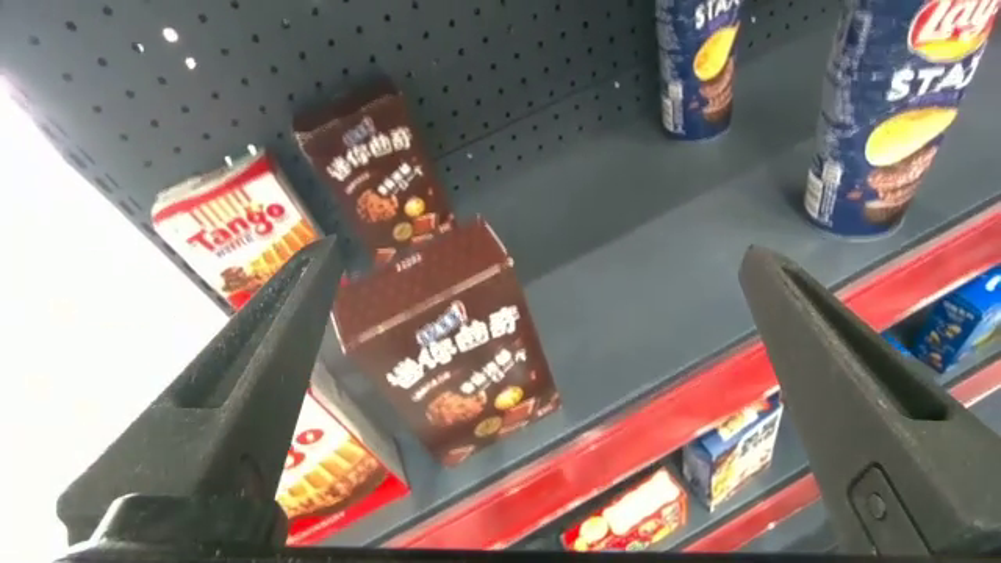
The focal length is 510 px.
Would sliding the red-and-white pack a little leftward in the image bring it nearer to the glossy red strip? no
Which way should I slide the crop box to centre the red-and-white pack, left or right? left
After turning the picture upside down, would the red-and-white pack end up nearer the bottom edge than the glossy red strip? yes
